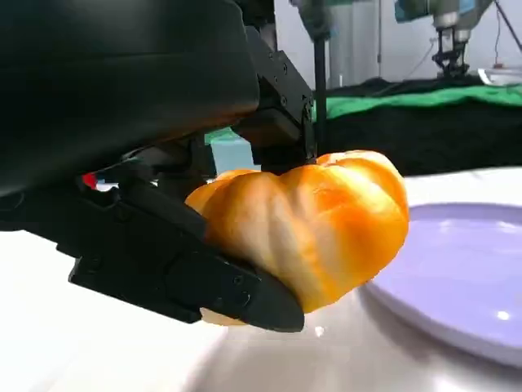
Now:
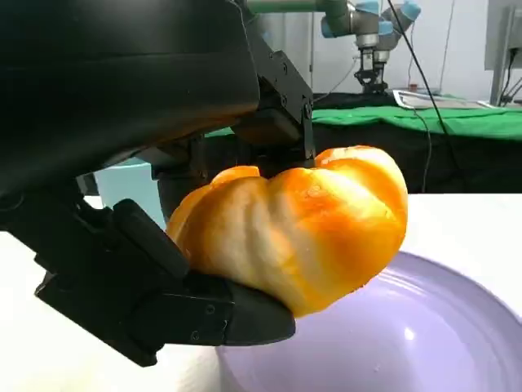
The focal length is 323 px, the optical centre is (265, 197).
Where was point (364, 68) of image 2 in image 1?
[444, 50]
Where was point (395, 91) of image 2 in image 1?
[481, 71]
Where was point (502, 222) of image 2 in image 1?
out of view
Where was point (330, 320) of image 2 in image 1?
[455, 272]
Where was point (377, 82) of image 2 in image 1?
[457, 63]
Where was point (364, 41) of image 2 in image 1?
[443, 21]
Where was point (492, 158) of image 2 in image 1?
out of view
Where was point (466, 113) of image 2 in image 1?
out of view
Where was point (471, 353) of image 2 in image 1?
out of view
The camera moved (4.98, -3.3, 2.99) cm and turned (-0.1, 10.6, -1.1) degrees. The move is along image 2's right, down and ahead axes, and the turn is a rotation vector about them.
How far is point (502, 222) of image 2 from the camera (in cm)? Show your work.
Same point in image 1: out of view, so can't triangulate
Estimated depth ≈ 40.9 cm
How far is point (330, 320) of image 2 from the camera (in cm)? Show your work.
Same point in image 1: (455, 272)
Lens distortion: small
Without the rotation = (455, 272) rotated by (0.1, -10.6, 1.1) degrees = (380, 268)
Disparity in y = 268 − 320 = -52 px
Pixels from centre = 268 − 197 = 71 px
Depth = (focal length × move down − pixels from centre × move ahead) ÷ disparity = (323 × (-3.3) − 71 × 2.99) ÷ (-52) = (-1065.9 − 212.29) ÷ (-52) = -1278.19 ÷ (-52) = 24.6 cm
